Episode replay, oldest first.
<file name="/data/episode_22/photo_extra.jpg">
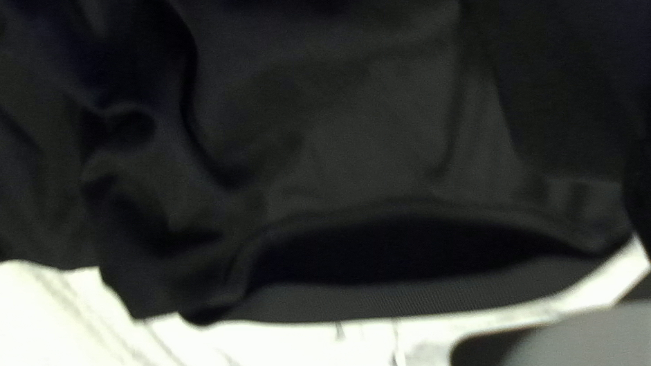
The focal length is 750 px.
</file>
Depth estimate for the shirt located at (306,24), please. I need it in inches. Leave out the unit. 9.7
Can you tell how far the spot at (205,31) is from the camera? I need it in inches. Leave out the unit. 10.1
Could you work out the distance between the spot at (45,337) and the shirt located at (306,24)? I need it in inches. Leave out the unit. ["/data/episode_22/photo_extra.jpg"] 9.5
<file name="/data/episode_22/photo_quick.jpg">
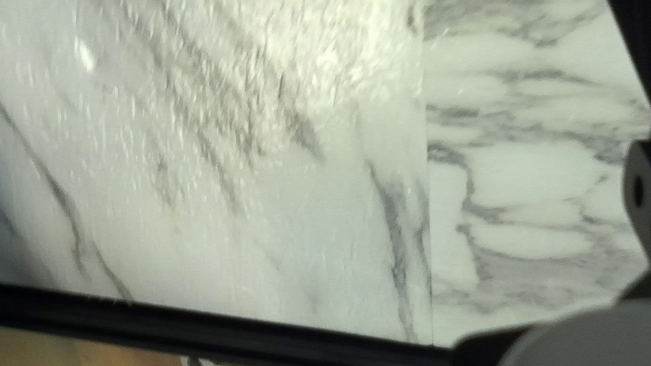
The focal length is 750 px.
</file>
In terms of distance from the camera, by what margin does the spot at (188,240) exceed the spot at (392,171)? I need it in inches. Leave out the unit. 2.6
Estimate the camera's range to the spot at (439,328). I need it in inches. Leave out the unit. 15.4
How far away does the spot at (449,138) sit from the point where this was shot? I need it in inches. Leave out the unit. 13.1
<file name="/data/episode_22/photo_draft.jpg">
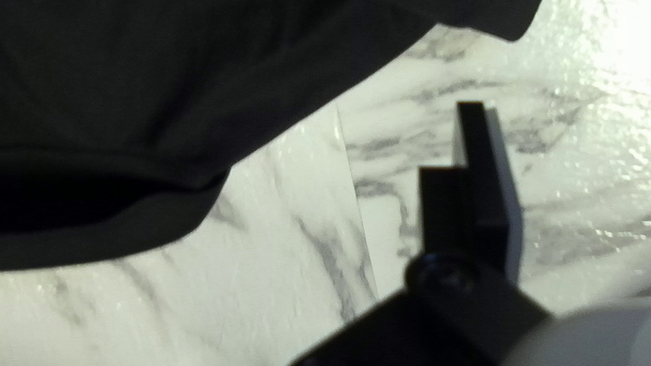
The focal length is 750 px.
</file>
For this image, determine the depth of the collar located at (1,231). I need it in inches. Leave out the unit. 12.1
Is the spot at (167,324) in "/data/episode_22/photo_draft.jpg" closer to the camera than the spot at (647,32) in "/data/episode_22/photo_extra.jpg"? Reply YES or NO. NO
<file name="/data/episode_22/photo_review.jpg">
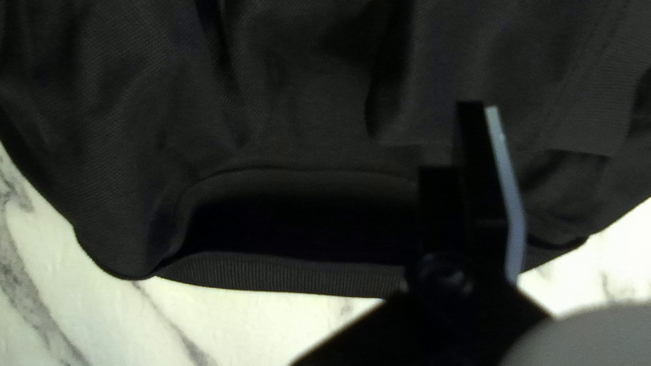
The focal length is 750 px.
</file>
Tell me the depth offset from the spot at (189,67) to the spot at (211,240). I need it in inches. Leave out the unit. 2.5
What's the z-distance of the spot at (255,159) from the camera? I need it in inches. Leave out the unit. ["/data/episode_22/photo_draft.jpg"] 12.7
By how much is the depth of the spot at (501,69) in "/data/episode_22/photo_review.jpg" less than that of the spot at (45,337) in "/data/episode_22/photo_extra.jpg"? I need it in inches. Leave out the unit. 6.6
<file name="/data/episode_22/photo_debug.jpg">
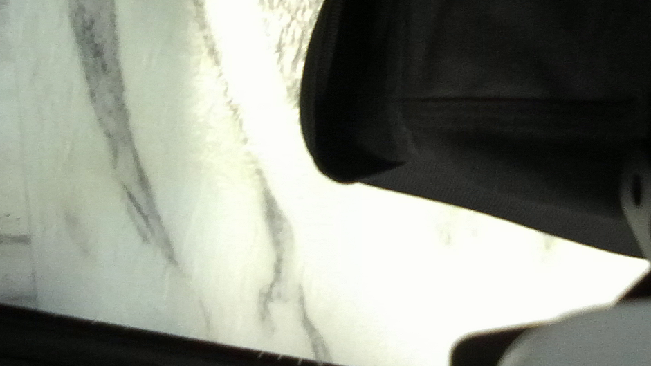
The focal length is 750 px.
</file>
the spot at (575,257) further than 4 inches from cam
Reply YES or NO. YES
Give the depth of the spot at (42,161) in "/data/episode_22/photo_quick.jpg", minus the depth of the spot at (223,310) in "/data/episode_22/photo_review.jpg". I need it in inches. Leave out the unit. 3.5
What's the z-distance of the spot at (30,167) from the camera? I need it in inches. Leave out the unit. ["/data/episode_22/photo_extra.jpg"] 12.3
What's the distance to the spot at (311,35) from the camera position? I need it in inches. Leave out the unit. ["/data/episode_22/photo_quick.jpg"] 12.9
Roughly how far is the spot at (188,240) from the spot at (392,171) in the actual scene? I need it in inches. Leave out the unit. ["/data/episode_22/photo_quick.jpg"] 5.1
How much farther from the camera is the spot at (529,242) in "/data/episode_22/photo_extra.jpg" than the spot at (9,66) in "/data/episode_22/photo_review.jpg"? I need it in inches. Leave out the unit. 2.3
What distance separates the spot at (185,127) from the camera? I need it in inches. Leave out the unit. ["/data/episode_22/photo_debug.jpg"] 11.1
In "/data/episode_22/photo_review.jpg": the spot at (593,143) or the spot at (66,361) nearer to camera spot at (593,143)
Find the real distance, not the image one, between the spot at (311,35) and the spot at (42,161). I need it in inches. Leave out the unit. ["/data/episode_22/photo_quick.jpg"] 7.1
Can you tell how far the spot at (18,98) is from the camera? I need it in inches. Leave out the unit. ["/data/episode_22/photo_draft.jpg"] 11.3
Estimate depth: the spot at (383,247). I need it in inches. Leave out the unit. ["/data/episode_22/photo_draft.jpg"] 13.9
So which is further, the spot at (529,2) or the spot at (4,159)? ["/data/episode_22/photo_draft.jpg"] spot at (4,159)
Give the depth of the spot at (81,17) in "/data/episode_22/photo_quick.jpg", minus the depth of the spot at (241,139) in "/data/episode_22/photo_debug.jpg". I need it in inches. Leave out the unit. 3.3
